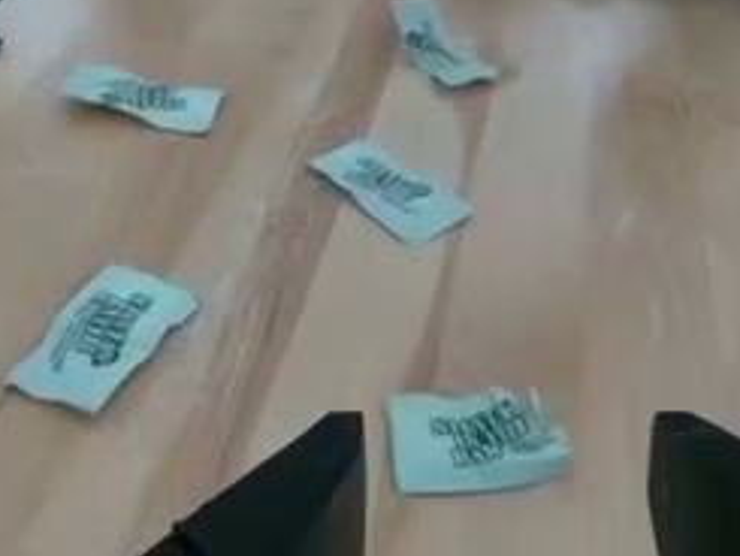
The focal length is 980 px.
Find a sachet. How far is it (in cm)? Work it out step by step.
Location: (481, 445)
Edges: (391, 446), (566, 436)
Apparent size = sqrt((566 - 391)^2 + (446 - 436)^2) = 175 px
Actual size ≈ 5.2 cm
Depth = focal length * actual size / apparent size = 980 * 5.2 / 175 = 29.1 cm
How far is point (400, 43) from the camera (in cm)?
46.6
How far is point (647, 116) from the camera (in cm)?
44.9
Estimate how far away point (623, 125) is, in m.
0.439
